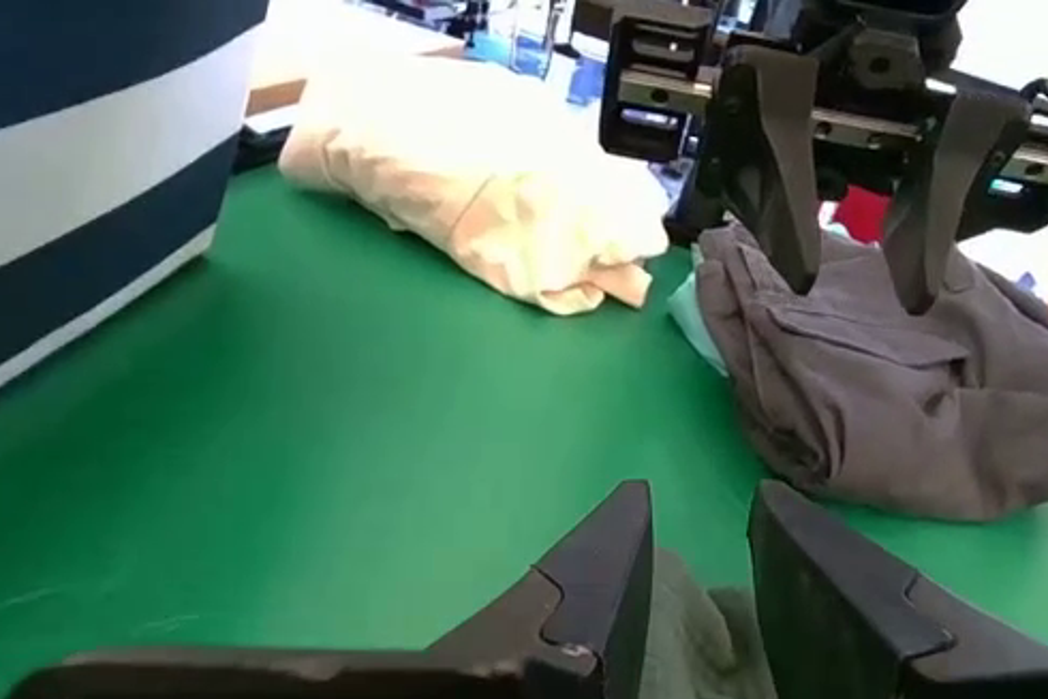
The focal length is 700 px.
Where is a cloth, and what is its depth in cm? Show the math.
Location: (445, 140)
Edges: (313, 77), (649, 256)
Size in the image = √((649 − 313)² + (256 − 77)²) = 381 px
Actual size ≈ 30.2 cm
Depth = focal length × actual size ÷ size in the image = 700 × 30.2 ÷ 381 = 55.5 cm
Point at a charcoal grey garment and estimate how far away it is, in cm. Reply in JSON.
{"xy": [939, 415], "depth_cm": 42.2}
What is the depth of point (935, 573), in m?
0.387
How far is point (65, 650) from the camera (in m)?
0.239
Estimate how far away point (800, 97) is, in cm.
22.3
